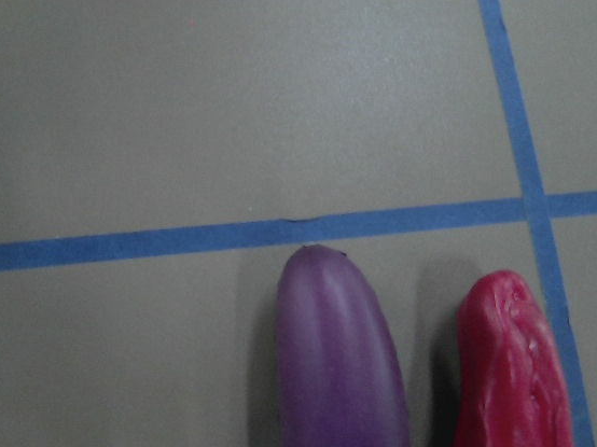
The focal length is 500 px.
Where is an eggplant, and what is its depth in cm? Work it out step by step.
Pixel: (343, 408)
Edges: (279, 383), (401, 378)
Span in the image = √((401 - 279)² + (383 - 378)²) = 122 px
True span ≈ 4.0 cm
Distance from the camera = focal length · true span / span in the image = 500 · 4.0 / 122 = 16.4 cm
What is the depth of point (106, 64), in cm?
19.6
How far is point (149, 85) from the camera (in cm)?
19.6
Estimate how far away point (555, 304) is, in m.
0.201
